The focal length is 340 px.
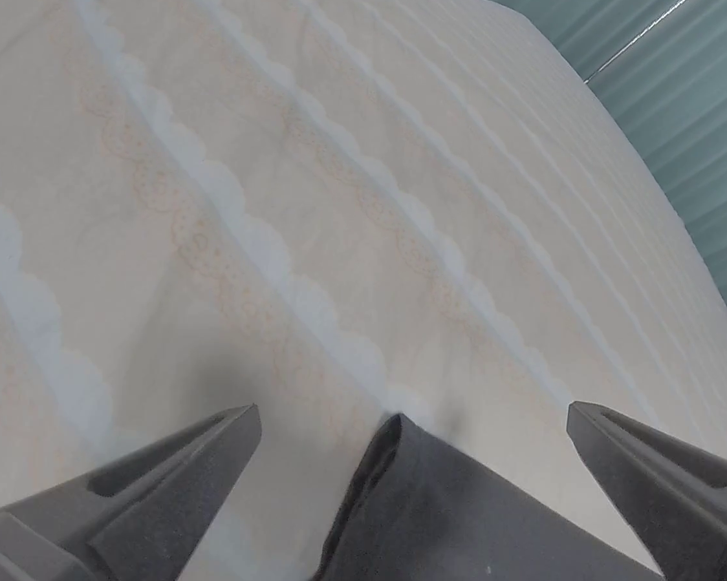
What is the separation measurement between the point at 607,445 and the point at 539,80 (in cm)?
61.4

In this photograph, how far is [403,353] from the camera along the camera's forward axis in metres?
0.142

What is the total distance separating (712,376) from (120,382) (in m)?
0.751

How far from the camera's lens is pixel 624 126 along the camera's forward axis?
3.388ft

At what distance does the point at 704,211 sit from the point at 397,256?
168.9 cm

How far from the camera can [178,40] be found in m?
0.141

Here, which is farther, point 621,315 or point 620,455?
point 621,315

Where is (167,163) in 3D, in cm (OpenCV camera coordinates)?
(-7.8, -4.7, 11.8)

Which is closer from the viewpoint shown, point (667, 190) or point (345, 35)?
point (345, 35)

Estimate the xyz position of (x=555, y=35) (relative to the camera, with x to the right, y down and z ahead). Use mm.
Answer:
(780, -1069, 1015)

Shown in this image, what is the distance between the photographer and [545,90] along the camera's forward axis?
1.477 ft

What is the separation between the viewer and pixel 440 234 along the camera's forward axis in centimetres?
17.8

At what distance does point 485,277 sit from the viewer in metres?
0.184

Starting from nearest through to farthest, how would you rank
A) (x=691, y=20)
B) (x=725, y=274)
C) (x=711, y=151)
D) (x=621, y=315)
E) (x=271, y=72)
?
(x=271, y=72) → (x=621, y=315) → (x=691, y=20) → (x=711, y=151) → (x=725, y=274)

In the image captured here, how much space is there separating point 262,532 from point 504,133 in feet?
1.084

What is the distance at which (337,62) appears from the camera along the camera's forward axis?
19.6 cm

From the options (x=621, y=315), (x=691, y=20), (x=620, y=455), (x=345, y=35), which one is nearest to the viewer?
(x=620, y=455)

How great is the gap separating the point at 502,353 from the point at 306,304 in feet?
0.356

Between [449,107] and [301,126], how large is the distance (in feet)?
0.484

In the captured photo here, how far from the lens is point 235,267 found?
119mm

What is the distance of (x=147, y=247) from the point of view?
106mm

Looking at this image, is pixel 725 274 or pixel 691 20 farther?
pixel 725 274

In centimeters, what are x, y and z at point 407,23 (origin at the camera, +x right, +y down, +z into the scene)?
(3.7, -27.4, 27.9)
